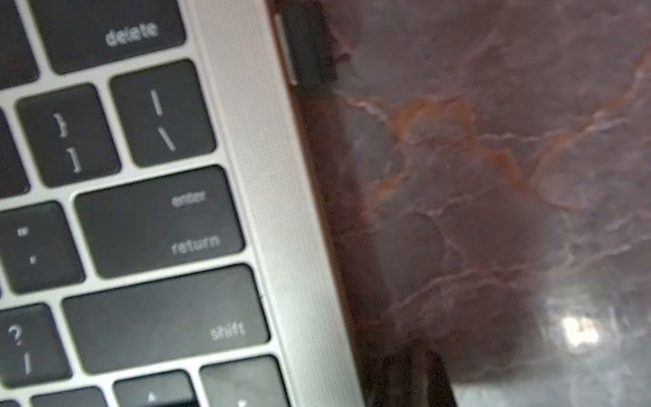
* **the surface at (306, 30) z-depth:** 0.082 m
* **spatial distance the surface at (304, 33) to the surface at (132, 309):** 0.063 m
* **distance from camera to the surface at (292, 371):** 0.100 m
* **the surface at (43, 360) z distance from camera:** 0.113 m
* **the surface at (176, 296) distance from the surface at (306, 30):** 0.056 m
* **camera proximity the surface at (304, 33) vs the surface at (132, 309):** the surface at (304, 33)
* **the surface at (441, 198) depth from viewpoint:** 0.090 m
* **the surface at (43, 360) to the surface at (292, 371) straight line:** 0.053 m
